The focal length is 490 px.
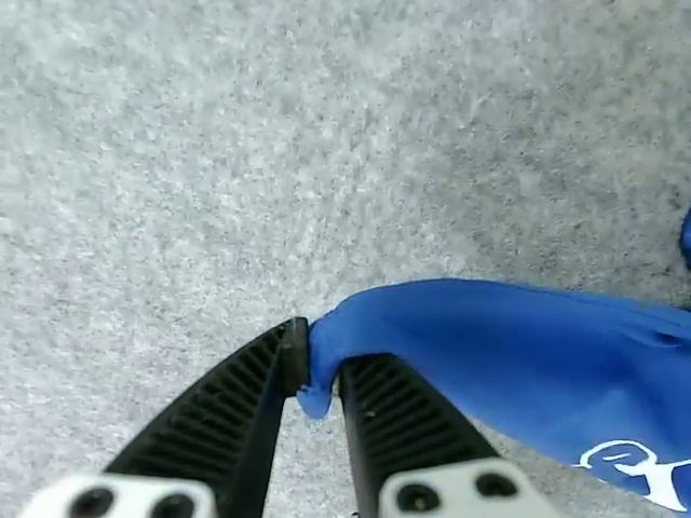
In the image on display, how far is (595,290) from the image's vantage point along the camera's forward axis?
216mm

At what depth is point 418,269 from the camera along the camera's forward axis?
0.21m

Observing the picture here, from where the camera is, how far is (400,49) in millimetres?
172

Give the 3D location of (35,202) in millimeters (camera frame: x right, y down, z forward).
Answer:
(-119, -20, 197)

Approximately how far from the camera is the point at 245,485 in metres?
0.08

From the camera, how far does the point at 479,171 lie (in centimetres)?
19.1

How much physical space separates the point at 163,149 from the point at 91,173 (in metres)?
0.03

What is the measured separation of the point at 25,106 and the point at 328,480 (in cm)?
22.0

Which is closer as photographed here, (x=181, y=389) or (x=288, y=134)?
(x=288, y=134)

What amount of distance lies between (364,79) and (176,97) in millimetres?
68

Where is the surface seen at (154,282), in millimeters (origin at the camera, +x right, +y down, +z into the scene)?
(-76, 13, 211)

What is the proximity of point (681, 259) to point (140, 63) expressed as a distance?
0.755 ft

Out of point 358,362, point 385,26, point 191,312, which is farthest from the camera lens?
point 191,312

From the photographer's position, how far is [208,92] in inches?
7.00

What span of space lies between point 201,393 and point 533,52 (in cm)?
15.8

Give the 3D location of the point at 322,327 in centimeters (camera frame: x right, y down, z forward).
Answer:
(-0.3, 1.9, 12.4)

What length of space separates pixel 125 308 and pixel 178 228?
0.05 m

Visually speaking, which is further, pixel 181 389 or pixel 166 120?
pixel 181 389

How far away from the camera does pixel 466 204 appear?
19.7cm

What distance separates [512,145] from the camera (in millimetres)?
188

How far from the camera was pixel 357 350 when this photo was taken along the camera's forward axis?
0.387 ft

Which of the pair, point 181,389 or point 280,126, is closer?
point 280,126

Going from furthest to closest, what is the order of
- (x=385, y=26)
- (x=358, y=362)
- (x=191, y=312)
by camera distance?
(x=191, y=312) > (x=385, y=26) > (x=358, y=362)
